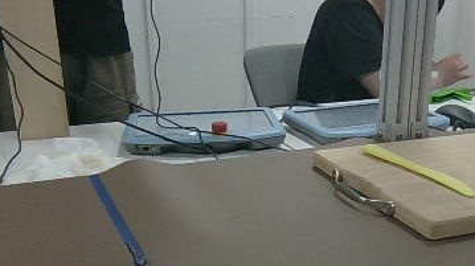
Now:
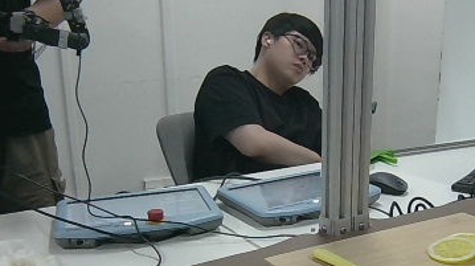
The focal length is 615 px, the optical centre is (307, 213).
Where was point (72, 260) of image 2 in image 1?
hidden
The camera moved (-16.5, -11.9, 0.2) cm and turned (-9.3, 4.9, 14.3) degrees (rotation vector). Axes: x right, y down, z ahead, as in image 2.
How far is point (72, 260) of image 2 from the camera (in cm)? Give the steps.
In image 1: hidden, so can't triangulate
Depth ≈ 87.7 cm
